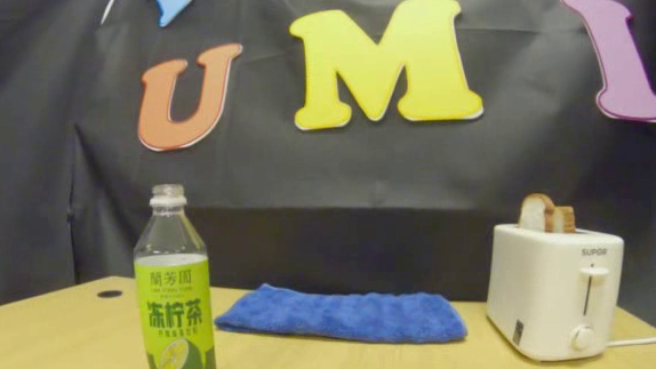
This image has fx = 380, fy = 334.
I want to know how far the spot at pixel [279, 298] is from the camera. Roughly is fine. Approx. 58 cm.
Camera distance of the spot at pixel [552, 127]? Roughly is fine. Approx. 54 cm.
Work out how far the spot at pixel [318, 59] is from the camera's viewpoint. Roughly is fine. Approx. 74 cm.
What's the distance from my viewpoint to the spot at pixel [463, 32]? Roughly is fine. Approx. 63 cm.
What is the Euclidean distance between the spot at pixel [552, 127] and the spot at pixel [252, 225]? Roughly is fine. Approx. 61 cm.
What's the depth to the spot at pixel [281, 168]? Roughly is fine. Approx. 73 cm.
